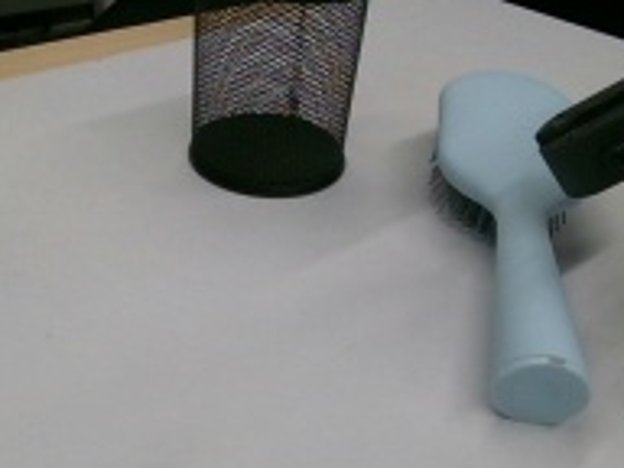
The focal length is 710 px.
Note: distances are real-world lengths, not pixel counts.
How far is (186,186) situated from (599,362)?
20.1 centimetres

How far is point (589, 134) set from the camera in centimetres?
25.4

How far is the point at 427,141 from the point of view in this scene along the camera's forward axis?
0.420m

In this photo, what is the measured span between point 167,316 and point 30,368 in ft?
0.178

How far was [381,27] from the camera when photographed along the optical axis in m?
0.587

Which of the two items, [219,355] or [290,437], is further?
[219,355]

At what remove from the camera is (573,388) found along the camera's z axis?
232 mm

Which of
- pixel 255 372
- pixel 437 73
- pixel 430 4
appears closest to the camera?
pixel 255 372

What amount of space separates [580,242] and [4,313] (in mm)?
260

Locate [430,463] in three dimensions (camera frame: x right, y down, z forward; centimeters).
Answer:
(3.8, 7.4, 22.6)

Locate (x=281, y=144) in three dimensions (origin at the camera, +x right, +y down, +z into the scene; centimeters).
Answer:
(-1.5, -4.2, 33.6)

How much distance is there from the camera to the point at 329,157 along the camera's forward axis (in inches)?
13.99

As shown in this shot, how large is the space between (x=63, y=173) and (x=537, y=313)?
0.767 ft

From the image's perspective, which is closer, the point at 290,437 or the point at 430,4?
the point at 290,437

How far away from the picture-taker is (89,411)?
0.227 meters

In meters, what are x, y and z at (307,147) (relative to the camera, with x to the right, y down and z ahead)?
(-0.003, -0.041, 0.342)

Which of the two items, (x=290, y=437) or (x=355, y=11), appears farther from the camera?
(x=355, y=11)

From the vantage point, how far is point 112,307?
0.886 feet

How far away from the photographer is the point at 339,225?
336 millimetres

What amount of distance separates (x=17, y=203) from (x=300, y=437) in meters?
0.183

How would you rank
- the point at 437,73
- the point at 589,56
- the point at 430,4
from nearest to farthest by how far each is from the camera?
the point at 437,73 → the point at 589,56 → the point at 430,4

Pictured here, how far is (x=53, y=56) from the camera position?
1.717 feet

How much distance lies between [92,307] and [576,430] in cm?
18.2
